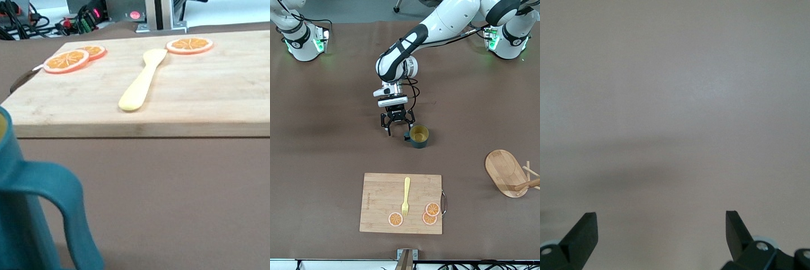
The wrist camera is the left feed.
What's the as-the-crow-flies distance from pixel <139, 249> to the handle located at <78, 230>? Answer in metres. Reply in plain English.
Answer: About 0.075 m, straight-line.
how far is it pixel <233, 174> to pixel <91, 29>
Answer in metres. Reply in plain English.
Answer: It comes to 0.491 m.
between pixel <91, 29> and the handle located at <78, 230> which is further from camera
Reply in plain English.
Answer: Farther: pixel <91, 29>
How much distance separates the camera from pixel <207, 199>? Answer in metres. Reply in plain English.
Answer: About 0.230 m from the camera.
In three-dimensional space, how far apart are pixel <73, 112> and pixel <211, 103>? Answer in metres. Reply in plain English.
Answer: My estimate is 0.127 m.
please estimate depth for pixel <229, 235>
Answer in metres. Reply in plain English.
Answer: It's roughly 0.201 m from the lens.
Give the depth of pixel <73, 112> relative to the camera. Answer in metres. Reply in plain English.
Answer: Maybe 0.330 m.
